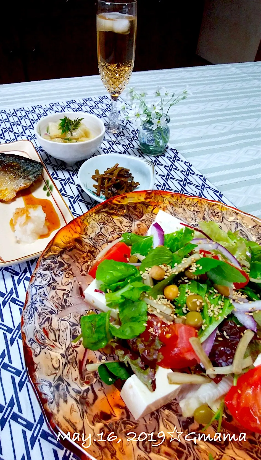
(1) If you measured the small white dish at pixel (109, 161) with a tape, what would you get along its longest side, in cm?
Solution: 10.5 cm.
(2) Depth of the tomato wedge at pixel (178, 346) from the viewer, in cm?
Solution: 30.9 cm.
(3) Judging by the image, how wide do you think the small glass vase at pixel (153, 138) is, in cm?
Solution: 4.8 cm.
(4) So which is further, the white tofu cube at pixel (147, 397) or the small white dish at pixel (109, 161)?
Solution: The small white dish.
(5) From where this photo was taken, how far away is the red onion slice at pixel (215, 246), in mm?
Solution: 356 mm.
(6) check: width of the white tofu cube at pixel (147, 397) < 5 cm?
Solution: Yes.
